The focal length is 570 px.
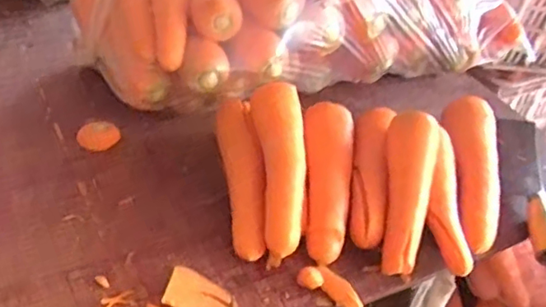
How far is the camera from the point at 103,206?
0.61m

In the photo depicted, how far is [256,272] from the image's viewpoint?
1.898 ft

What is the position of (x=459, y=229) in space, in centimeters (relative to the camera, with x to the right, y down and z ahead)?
(19.5, 8.0, 62.1)

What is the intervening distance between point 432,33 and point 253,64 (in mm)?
258

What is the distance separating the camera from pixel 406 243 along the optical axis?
598mm

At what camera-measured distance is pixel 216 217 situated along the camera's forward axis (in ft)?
2.04

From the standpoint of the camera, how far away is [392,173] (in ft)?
2.13

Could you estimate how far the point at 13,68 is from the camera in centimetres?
78.6

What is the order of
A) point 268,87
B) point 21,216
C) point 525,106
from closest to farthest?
point 21,216, point 268,87, point 525,106

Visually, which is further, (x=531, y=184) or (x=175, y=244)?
(x=531, y=184)

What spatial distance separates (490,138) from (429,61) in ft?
0.50

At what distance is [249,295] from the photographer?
0.56 metres

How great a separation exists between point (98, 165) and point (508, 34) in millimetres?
578

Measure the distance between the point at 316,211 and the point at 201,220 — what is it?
0.12 m

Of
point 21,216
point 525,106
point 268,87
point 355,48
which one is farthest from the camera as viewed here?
point 525,106

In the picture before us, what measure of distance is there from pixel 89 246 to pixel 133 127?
0.19 meters

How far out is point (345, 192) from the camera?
24.78 inches

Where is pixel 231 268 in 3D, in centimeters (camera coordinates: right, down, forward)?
(-4.2, 11.6, 57.8)

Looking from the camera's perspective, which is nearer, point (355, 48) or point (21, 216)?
point (21, 216)

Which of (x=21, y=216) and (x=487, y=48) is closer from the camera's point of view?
(x=21, y=216)

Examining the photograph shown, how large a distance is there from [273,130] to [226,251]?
5.49 inches

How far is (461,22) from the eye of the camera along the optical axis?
0.78 metres

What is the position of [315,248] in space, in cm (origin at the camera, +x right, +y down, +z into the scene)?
(4.2, 9.7, 59.0)
